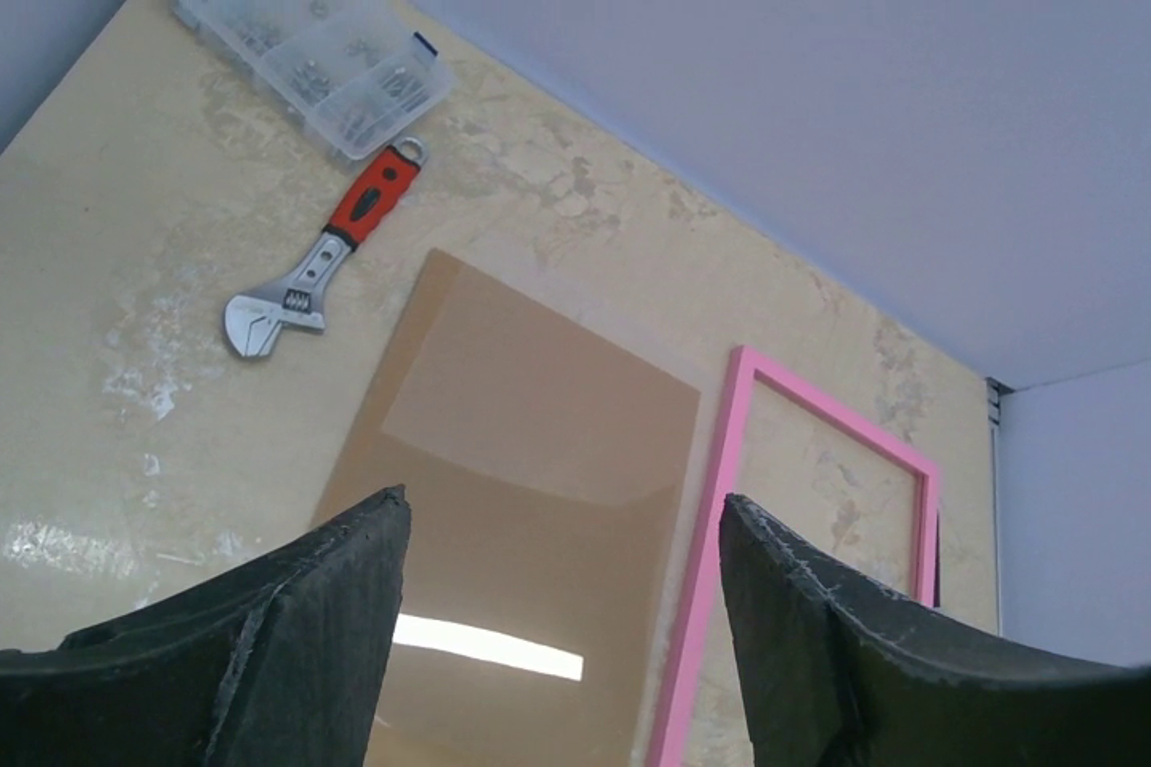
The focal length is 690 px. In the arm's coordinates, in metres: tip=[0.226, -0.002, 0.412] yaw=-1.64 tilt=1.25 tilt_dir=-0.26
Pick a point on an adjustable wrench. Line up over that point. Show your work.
Adjustable wrench: pixel (283, 302)
Going straight down, the gripper lands at: (299, 597)
Error right in the picture ~ -0.043 m
Error up in the picture ~ 0.209 m
Picture right, in the arm's axes = (cos(yaw), sin(yaw)) = (cos(-1.64), sin(-1.64)) = (-0.069, -0.998)
Picture up, in the arm's axes = (-sin(yaw), cos(yaw)) = (0.998, -0.069)
Move = error right * picture right + error up * picture up = -0.043 * (-0.069, -0.998) + 0.209 * (0.998, -0.069) = (0.212, 0.028) m
Goal = tip + move = (0.226, -0.002) + (0.212, 0.028) = (0.438, 0.026) m
Distance to move = sqrt(0.212**2 + 0.028**2) = 0.214 m
Lined up to begin with (within 0.02 m)? 0.214 >= 0.02, so no
